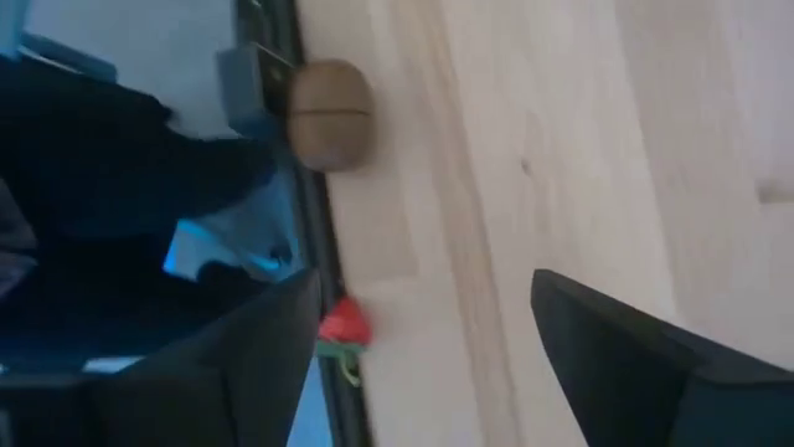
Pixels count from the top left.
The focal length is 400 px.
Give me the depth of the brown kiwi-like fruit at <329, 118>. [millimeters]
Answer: 221 millimeters
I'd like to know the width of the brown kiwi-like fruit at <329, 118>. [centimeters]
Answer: 4.7 centimeters
